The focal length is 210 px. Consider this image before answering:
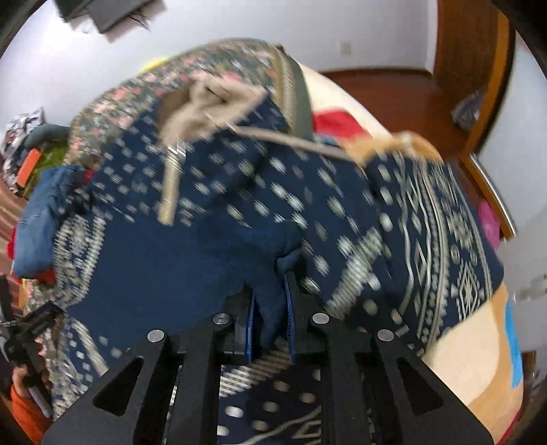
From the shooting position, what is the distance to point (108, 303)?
154 millimetres

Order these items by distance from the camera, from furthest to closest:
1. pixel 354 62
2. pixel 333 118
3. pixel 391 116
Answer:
1. pixel 354 62
2. pixel 391 116
3. pixel 333 118

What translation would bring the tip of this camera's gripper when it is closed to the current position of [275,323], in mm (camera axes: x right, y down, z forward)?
(3, 13, -27)

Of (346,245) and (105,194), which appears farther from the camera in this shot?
(105,194)

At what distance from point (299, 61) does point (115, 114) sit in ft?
3.971

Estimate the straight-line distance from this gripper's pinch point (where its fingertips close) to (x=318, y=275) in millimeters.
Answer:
37

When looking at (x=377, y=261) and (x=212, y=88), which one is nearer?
(x=377, y=261)

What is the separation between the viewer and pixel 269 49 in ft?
1.429

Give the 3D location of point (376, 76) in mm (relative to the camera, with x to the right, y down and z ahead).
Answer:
(825, -1143, 1144)

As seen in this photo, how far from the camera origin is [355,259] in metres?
0.132

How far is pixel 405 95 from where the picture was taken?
0.995 meters

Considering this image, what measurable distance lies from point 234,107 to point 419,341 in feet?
1.049

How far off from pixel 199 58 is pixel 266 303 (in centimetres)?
55.5

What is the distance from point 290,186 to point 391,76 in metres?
1.755

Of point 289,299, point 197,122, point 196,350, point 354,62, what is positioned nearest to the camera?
point 196,350

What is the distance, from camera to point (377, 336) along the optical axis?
6.1 centimetres

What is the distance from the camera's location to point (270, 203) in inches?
7.41

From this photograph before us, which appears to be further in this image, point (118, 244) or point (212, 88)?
point (212, 88)

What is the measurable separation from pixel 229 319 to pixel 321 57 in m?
1.580

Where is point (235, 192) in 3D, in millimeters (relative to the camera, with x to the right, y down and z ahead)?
(-30, -32, 195)

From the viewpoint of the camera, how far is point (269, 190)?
193 mm

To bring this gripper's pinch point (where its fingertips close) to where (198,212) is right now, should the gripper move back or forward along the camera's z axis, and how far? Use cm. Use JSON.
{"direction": "forward", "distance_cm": 6.3}

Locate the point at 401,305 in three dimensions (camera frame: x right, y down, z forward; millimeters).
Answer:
(85, 50, 109)

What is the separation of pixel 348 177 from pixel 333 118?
0.187m

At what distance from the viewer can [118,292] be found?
0.160 metres

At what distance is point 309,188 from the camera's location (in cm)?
17.0

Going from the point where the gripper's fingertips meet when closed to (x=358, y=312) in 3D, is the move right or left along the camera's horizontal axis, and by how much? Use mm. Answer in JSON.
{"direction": "right", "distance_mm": 56}
